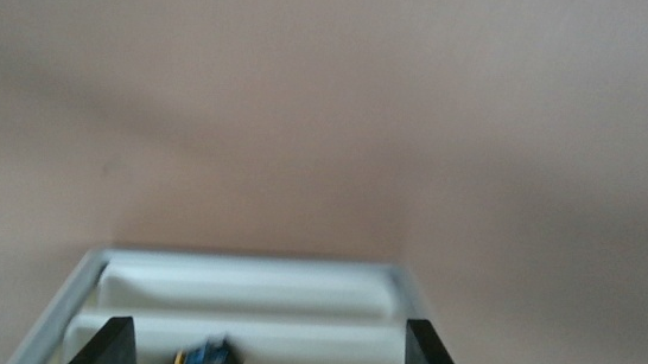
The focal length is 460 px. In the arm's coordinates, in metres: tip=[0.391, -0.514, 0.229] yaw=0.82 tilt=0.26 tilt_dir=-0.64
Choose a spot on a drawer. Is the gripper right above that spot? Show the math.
Drawer: pixel (249, 291)
Where the gripper would land: (277, 148)
Gap right in the picture ≈ -0.029 m
Gap up in the picture ≈ -0.126 m
Picture right, in the arm's axes = (cos(yaw), sin(yaw)) = (cos(0.82), sin(0.82)) = (0.682, 0.731)
Picture up, in the arm's axes = (-sin(yaw), cos(yaw)) = (-0.731, 0.682)
Move = gap right × picture right + gap up × picture up = -0.029 × (0.682, 0.731) + (-0.126) × (-0.731, 0.682) = (0.072, -0.107) m
New position = tip + move = (0.391, -0.514) + (0.072, -0.107) = (0.463, -0.621) m
Length of the move = √(0.072² + (-0.107)²) = 0.129 m
Lined up (within 0.02 m)? 0.129 ≥ 0.02, so no
